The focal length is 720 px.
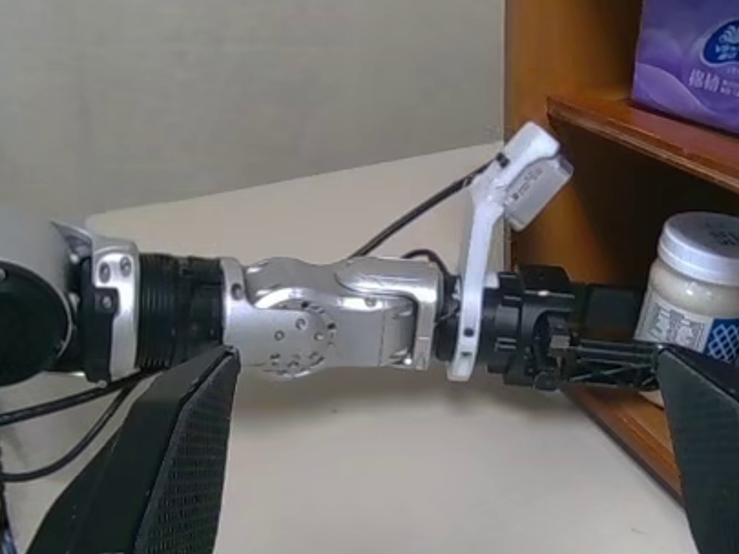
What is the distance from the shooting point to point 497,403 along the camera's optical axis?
403 millimetres

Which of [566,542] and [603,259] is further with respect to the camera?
[603,259]

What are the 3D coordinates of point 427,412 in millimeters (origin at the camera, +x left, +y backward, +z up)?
(-33, -404, -77)

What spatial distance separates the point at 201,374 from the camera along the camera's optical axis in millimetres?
96

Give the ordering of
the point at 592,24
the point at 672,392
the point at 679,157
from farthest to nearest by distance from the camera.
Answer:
the point at 592,24 > the point at 679,157 > the point at 672,392

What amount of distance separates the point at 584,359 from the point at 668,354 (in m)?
0.244

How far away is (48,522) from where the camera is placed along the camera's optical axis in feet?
0.233

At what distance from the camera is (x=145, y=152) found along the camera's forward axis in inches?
36.52

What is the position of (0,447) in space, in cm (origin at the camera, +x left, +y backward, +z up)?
(21.6, -41.9, -10.0)

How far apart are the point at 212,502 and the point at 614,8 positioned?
0.341 m

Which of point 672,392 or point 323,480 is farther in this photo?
point 323,480

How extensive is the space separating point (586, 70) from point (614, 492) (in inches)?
8.22

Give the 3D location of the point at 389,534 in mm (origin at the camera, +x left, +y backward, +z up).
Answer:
(-9, -327, -120)

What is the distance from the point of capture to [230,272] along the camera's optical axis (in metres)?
0.333

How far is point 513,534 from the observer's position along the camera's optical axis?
0.319 meters

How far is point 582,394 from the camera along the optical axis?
0.378 metres

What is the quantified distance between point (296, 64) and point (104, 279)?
0.669 m

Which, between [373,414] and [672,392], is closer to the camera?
[672,392]

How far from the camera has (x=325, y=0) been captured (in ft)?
2.943

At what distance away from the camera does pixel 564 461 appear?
1.167ft

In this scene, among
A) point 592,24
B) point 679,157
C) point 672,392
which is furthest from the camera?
point 592,24

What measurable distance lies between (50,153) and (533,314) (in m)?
0.749
